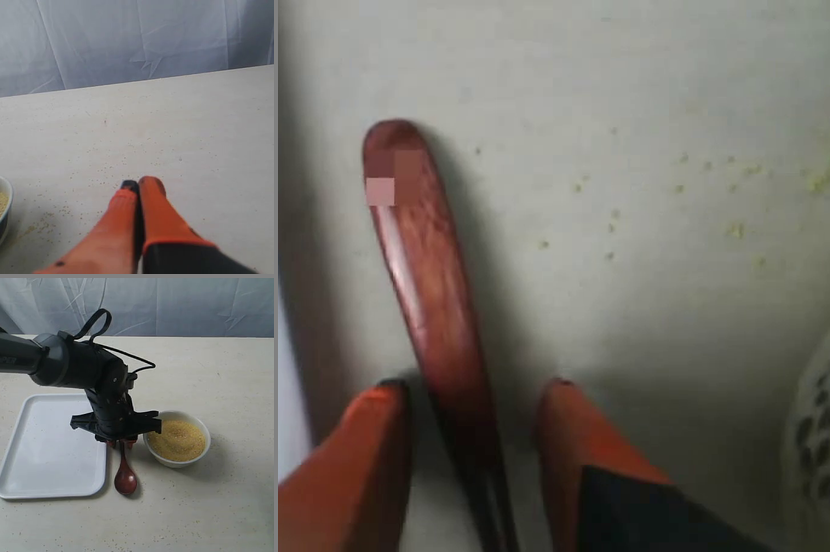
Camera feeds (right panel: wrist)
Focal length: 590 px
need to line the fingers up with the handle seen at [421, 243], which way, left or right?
Left.

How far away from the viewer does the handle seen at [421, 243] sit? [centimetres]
10.5 centimeters.

